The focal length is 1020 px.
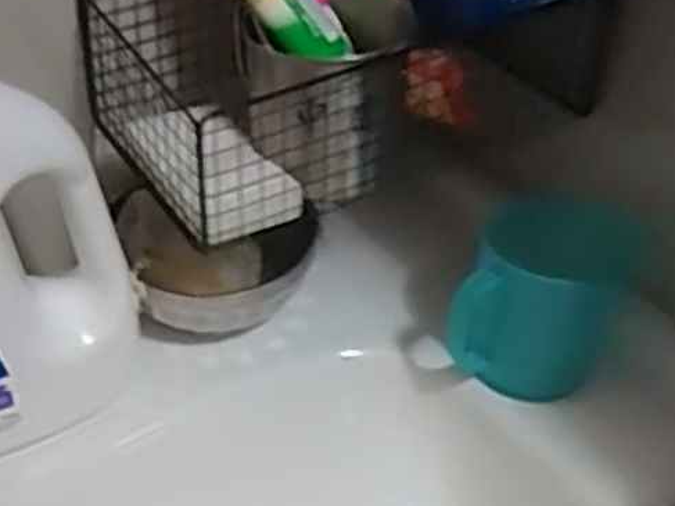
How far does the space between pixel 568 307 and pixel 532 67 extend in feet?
0.490

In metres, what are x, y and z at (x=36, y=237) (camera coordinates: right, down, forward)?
(-0.158, -0.008, 0.527)

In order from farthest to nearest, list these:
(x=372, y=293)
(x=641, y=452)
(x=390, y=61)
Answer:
(x=372, y=293), (x=641, y=452), (x=390, y=61)

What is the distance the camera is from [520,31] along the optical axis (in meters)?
0.611

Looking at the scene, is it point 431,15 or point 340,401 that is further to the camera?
point 340,401

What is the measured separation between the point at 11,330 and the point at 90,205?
0.082 metres

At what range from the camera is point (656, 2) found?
720 mm

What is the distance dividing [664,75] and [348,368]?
319 mm

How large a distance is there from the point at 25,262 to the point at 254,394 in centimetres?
16.9

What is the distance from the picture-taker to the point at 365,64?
1.742ft

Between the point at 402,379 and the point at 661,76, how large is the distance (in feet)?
0.981

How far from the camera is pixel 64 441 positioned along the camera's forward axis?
0.576m

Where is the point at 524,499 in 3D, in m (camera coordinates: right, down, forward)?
(0.109, 0.145, 0.609)

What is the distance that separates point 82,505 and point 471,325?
248 millimetres

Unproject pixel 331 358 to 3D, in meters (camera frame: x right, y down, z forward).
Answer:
(-0.004, 0.066, 0.644)

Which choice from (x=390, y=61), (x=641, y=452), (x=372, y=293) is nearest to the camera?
(x=390, y=61)

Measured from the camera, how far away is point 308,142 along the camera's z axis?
532 millimetres

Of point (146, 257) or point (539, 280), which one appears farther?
point (146, 257)

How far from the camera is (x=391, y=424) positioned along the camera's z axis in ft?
2.075

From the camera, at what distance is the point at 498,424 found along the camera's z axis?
626mm

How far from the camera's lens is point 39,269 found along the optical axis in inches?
21.82

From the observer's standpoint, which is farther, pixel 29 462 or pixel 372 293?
pixel 372 293

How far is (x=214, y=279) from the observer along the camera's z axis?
0.614 meters
